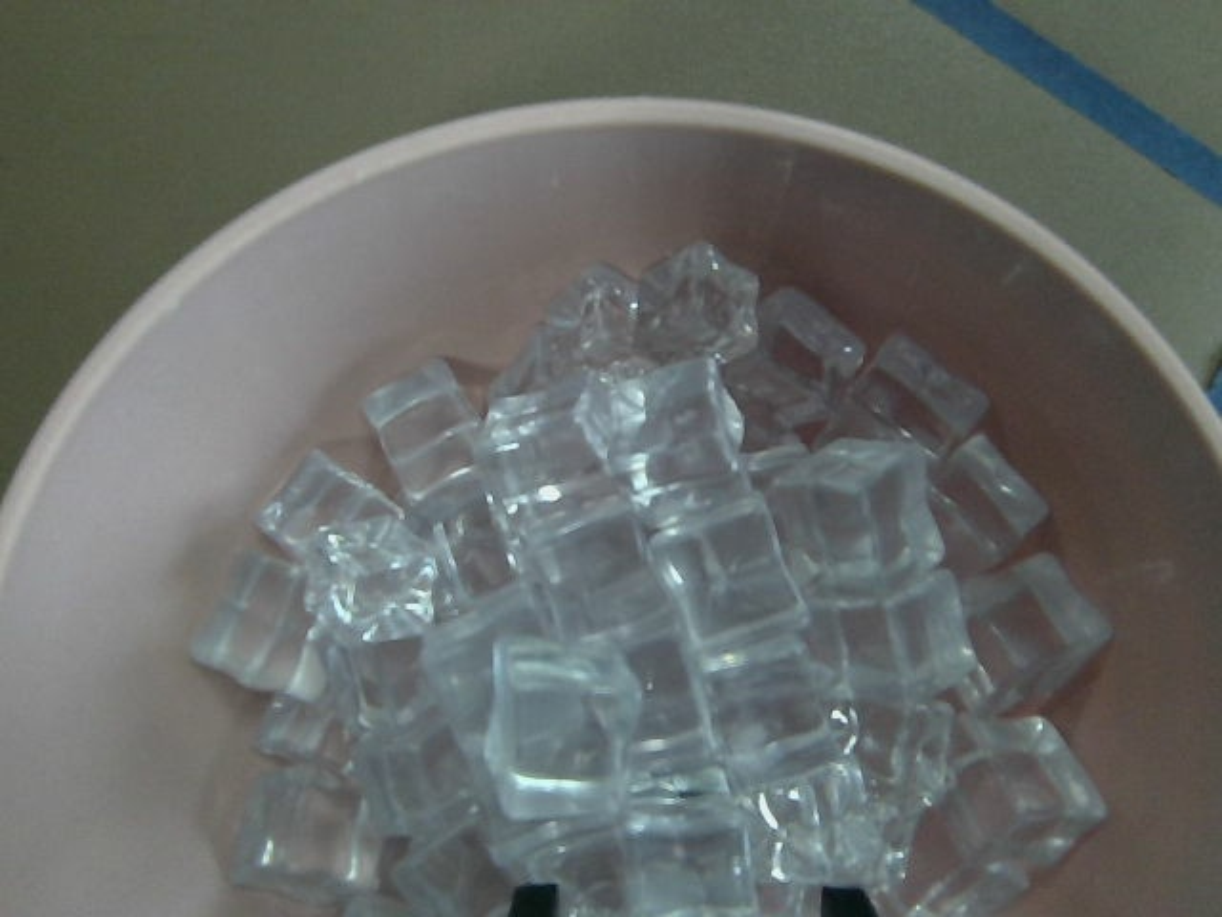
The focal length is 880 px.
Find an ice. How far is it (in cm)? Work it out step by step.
Pixel: (1033, 629)
Opposite edges: (967, 581), (1058, 689)
Size in the image = sqrt((1058 - 967)**2 + (689 - 581)**2) = 141 px
Real size ~ 2.8 cm
Distance from the camera = focal length * real size / size in the image = 880 * 2.8 / 141 = 17.5 cm
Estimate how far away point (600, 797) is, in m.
0.162
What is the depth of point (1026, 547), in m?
0.171
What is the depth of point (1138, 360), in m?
0.127
